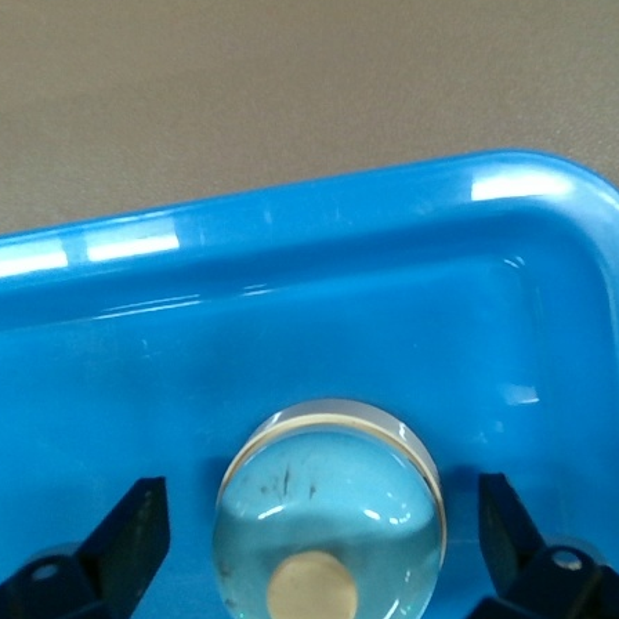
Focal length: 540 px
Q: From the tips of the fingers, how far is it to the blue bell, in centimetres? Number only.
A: 4.3
